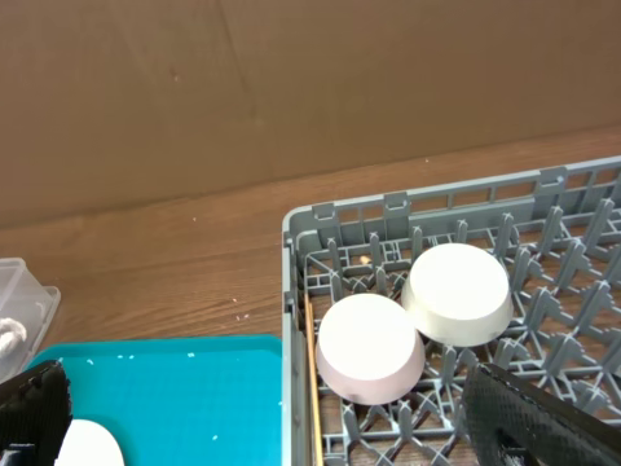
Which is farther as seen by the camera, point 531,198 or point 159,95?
point 159,95

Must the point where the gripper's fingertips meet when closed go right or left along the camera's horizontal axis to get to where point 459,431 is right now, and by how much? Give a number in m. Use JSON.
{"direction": "right", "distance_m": 0.158}

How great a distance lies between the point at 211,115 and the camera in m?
0.675

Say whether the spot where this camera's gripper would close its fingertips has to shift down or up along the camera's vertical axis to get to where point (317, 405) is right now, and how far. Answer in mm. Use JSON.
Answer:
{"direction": "down", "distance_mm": 157}

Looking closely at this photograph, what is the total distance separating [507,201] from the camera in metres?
0.565

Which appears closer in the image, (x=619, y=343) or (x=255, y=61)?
(x=619, y=343)

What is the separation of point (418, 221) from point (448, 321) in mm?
169

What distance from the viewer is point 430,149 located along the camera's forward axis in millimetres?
738

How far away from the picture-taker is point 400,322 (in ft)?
1.456

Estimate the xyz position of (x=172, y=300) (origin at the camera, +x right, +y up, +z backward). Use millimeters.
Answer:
(-215, -106, -636)

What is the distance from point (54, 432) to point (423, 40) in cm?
64.1

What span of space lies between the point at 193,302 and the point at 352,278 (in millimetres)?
243

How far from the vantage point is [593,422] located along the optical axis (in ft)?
0.232

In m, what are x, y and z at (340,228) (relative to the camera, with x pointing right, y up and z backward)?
(0.041, 0.006, -0.599)

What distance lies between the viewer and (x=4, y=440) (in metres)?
0.068

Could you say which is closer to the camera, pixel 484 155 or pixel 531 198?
pixel 531 198

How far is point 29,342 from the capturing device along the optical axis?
0.603m

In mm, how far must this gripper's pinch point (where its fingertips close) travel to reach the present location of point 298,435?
353

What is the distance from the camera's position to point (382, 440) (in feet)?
1.484

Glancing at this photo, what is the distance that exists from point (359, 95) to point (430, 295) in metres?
0.347

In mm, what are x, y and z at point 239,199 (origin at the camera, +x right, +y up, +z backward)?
(-131, 61, -763)

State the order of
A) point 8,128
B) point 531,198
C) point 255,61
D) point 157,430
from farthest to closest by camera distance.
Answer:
point 8,128 > point 255,61 > point 531,198 > point 157,430

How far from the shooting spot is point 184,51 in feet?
1.948

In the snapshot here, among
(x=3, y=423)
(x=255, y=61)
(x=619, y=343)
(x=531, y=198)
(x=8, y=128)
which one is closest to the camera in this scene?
(x=3, y=423)

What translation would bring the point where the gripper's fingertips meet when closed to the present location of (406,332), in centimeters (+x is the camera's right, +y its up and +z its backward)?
(10.6, -6.6, -34.3)

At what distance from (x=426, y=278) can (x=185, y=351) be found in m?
0.333

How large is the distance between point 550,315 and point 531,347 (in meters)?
0.049
